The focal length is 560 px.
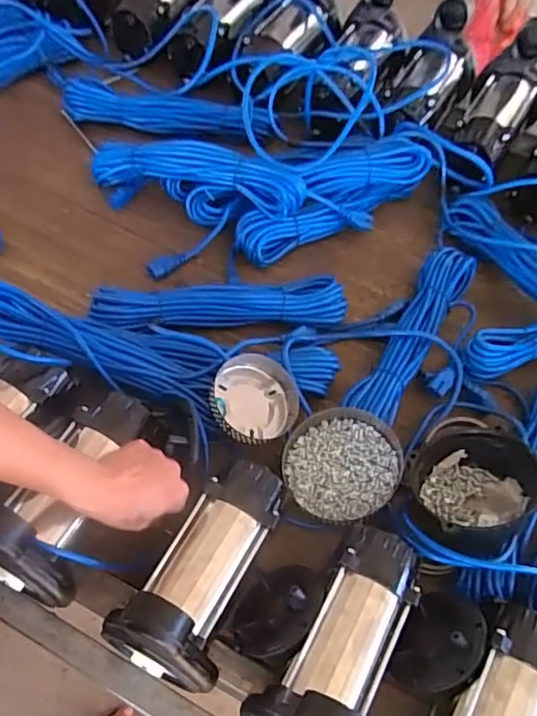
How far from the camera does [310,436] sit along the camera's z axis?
2.275 ft

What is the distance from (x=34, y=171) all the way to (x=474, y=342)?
730mm

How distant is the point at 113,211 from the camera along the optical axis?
972 millimetres

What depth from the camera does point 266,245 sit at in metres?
0.910

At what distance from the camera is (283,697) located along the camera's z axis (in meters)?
0.437

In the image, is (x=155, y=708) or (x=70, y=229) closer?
(x=155, y=708)

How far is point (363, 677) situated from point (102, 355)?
47.0cm

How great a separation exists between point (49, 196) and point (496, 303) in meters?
0.726

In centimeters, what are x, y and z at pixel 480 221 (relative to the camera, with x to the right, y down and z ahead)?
(31.7, -17.6, 98.1)

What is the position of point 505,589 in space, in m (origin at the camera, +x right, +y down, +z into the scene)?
(0.253, 0.258, 0.578)

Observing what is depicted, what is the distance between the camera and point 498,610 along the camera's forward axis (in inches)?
21.02

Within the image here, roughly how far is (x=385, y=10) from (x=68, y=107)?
0.582m

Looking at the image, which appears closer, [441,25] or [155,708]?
[155,708]

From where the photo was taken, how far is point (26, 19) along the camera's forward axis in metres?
1.142

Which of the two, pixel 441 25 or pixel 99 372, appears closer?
pixel 99 372

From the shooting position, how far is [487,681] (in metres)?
0.484

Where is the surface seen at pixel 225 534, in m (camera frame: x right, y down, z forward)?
(-0.045, 0.186, 0.534)

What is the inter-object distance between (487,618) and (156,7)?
45.93 inches

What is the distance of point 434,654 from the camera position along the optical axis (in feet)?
1.678

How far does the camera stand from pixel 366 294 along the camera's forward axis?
928 mm

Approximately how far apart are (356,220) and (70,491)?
0.660 metres

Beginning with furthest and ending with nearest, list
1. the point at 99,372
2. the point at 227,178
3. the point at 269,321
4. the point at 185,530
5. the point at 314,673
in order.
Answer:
the point at 227,178
the point at 269,321
the point at 99,372
the point at 185,530
the point at 314,673

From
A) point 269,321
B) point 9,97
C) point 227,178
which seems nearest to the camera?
point 269,321
